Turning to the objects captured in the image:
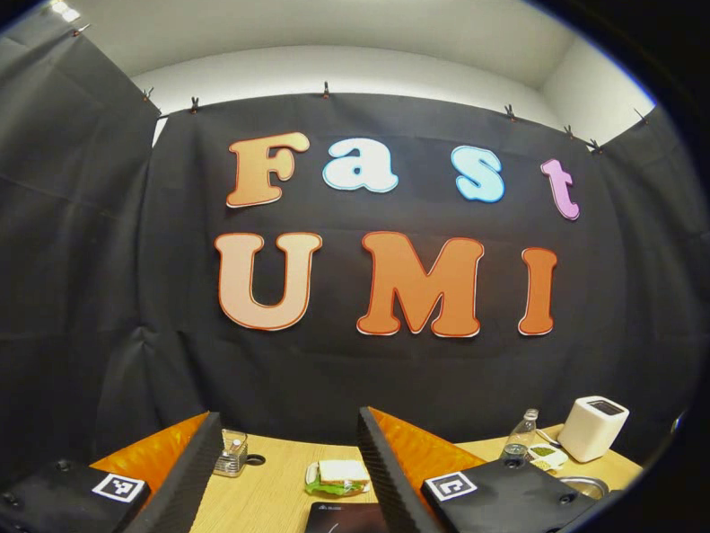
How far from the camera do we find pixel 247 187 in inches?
31.69

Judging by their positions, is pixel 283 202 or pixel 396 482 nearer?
pixel 396 482

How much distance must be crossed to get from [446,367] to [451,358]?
3.1 centimetres

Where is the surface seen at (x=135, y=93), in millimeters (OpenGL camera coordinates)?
(-773, 810, -672)

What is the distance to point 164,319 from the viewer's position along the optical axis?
0.717 meters

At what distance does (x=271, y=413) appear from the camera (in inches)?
28.59

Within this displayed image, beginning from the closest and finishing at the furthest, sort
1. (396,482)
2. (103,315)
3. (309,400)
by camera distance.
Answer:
(396,482), (103,315), (309,400)

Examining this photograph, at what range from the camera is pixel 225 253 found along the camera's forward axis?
771mm

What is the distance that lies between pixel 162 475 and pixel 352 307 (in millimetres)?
706

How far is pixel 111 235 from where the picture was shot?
0.599 m

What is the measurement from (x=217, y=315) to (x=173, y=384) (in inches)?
11.50

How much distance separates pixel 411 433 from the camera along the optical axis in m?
0.110

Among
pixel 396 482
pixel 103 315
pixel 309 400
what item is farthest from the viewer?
pixel 309 400

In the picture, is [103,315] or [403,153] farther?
[403,153]

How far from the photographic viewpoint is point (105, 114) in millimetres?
528

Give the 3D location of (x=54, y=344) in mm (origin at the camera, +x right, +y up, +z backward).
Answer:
(-633, -188, -336)

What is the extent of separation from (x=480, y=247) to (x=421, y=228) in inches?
7.33

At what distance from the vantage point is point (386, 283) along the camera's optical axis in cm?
76.4

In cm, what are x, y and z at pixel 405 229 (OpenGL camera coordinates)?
(14.1, 11.4, -77.9)

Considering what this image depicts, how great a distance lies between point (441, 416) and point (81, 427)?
984 millimetres

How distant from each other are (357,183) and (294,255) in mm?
297

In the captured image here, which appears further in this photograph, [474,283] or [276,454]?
[474,283]

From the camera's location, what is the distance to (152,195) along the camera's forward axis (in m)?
0.788
